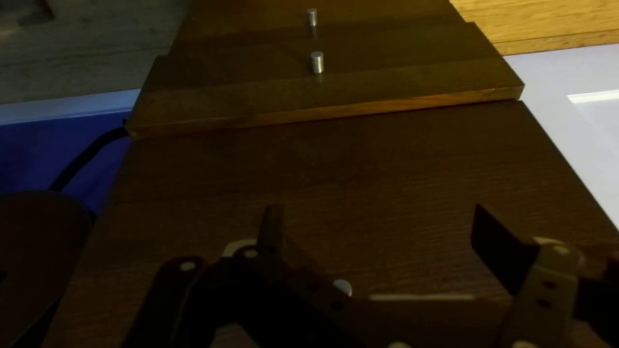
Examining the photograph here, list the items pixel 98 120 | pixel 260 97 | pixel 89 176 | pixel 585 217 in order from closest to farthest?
pixel 585 217
pixel 260 97
pixel 89 176
pixel 98 120

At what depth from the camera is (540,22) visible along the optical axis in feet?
3.113

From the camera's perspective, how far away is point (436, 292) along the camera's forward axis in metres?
0.203

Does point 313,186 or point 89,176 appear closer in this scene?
point 313,186

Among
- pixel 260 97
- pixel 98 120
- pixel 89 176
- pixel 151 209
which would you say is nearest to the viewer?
pixel 151 209

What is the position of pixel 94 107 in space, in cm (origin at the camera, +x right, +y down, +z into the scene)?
(-67.0, -21.3, 109.4)

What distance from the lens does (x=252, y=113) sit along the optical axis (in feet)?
1.025

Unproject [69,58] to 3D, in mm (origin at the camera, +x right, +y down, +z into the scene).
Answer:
(-712, -347, 1046)

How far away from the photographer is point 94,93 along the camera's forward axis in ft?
3.711

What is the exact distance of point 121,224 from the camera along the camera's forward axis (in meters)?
0.258

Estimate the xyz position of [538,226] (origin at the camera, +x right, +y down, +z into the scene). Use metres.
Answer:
(0.143, 0.032, 0.225)

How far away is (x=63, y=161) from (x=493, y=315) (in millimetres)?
1141

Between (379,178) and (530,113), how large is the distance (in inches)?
5.72

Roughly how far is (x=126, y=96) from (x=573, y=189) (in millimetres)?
1180

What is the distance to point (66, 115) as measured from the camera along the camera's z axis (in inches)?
42.68

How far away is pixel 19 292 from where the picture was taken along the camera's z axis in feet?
1.660

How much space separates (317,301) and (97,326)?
0.184m

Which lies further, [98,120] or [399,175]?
[98,120]

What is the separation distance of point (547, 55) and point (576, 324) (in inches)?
41.52

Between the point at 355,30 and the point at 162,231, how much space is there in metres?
0.292

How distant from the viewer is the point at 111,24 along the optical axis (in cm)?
97.1

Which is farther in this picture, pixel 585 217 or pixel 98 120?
pixel 98 120

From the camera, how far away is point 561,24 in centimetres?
95.5
